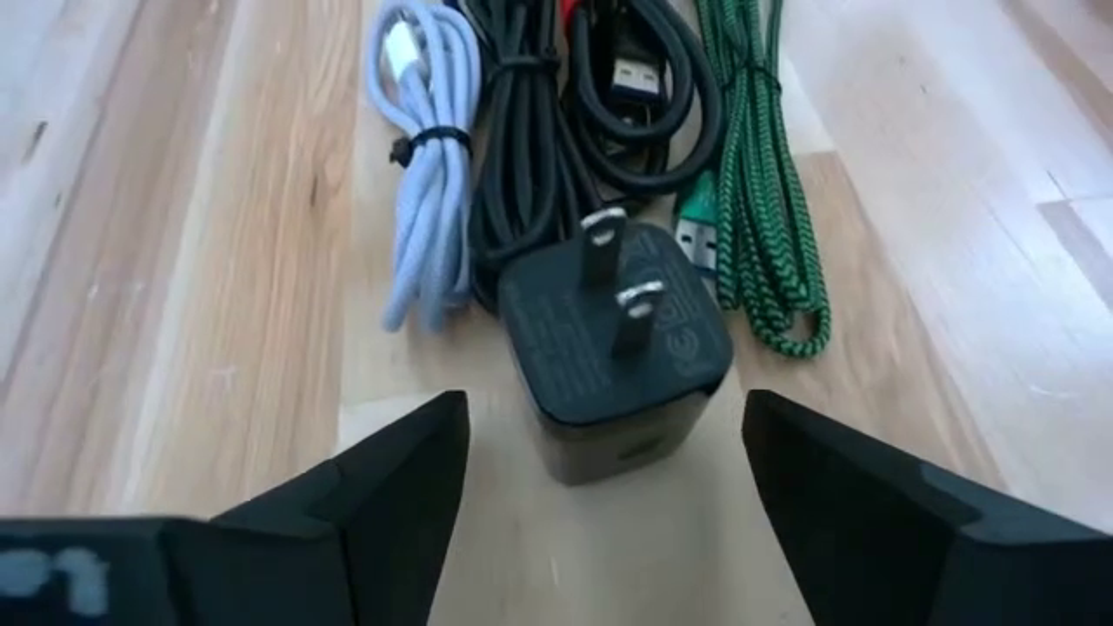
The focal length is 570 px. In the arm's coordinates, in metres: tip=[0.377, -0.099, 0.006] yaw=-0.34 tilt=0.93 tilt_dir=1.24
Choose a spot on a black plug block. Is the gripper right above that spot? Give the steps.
Black plug block: at (613, 348)
Where the gripper would land: (612, 416)
Error right in the image ≈ -0.002 m
Error up in the image ≈ -0.001 m
Image right, in the arm's axes = (cos(yaw), sin(yaw)) = (cos(-0.34), sin(-0.34)) = (0.943, -0.333)
Image up, in the arm's axes = (-sin(yaw), cos(yaw)) = (0.333, 0.943)
Move = error right × image right + error up × image up = -0.002 × (0.943, -0.333) + (-0.001) × (0.333, 0.943) = (-0.002, 0.000) m
Goal = tip + move = (0.377, -0.099) + (-0.002, 0.000) = (0.375, -0.099) m
Length of the move = √((-0.002)² + 0.000²) = 0.002 m
Lined up (within 0.02 m)? 0.002 < 0.02, so yes
